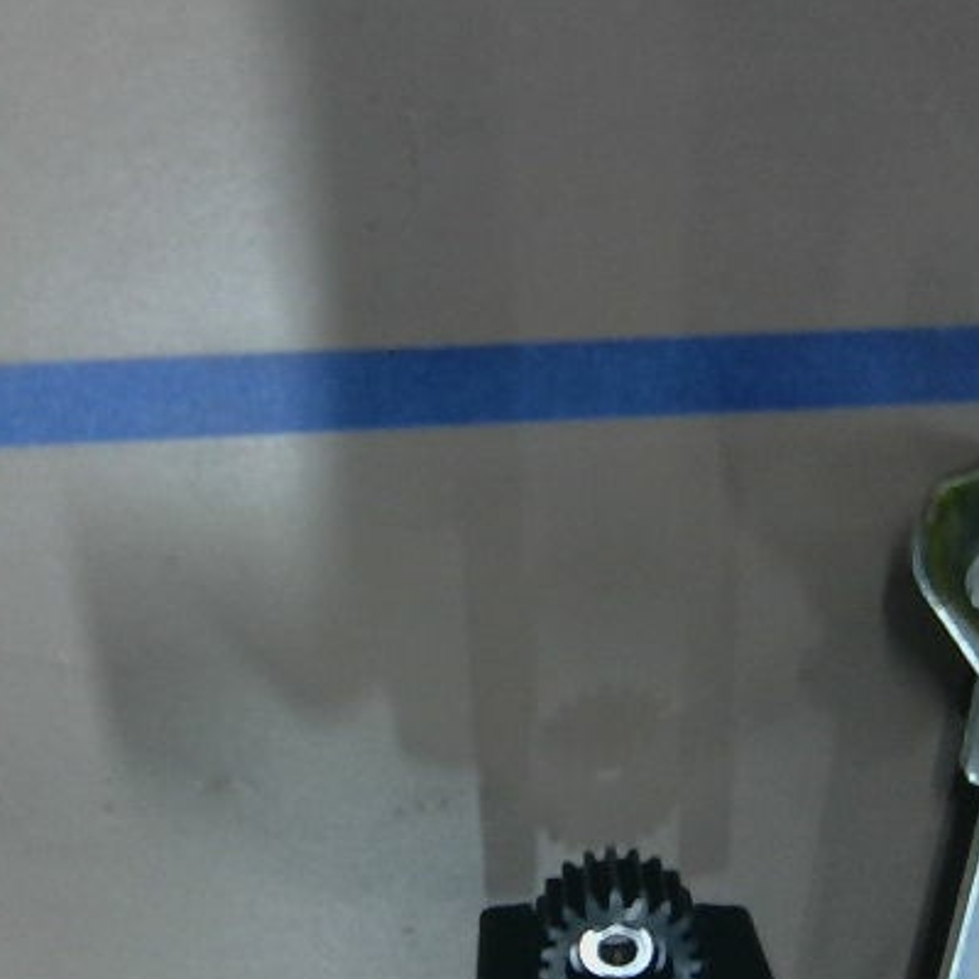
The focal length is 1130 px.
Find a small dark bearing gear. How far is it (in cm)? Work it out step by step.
Position in the image: (620, 958)
Edge pixels: (548, 944), (694, 939)
Size in the image = sqrt((694 - 548)^2 + (944 - 939)^2) = 146 px
Real size: about 1.9 cm
Depth = focal length * real size / size in the image = 1130 * 1.9 / 146 = 14.7 cm
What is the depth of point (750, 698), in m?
0.156
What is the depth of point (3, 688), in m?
0.144
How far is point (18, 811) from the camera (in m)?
0.151
